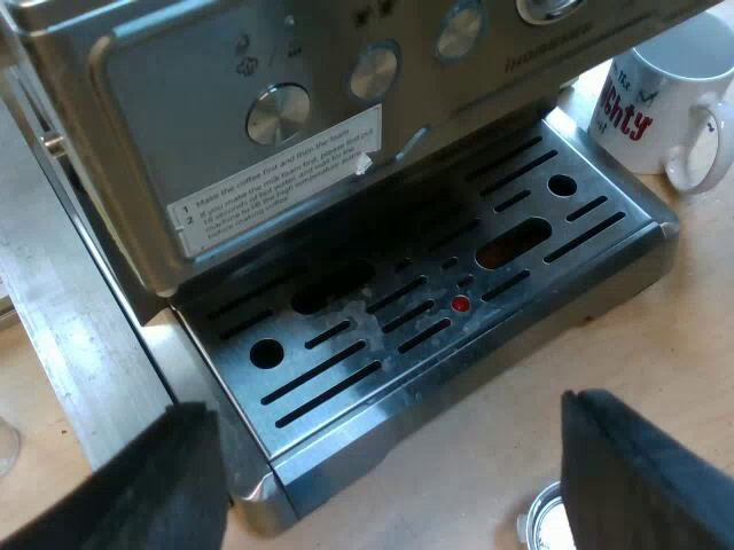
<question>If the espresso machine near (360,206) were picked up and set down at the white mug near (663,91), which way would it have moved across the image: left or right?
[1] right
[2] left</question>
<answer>1</answer>
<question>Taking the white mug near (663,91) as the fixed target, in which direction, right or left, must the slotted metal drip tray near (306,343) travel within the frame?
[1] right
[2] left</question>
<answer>1</answer>
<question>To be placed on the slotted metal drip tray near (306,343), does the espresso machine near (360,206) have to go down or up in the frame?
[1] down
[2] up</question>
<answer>1</answer>
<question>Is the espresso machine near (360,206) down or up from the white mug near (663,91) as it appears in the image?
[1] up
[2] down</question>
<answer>2</answer>
